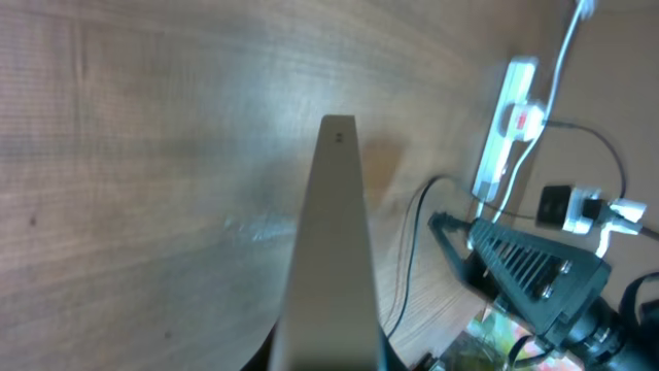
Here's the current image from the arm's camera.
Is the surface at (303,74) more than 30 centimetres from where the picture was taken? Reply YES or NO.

NO.

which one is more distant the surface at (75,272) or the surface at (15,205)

The surface at (75,272).

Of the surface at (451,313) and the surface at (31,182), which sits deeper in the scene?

The surface at (451,313).

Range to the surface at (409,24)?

26.6 centimetres.

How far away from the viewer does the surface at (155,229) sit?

16.2 centimetres.

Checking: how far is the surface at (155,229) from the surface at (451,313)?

62.1 centimetres.

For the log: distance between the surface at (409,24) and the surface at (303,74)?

12.0 centimetres.

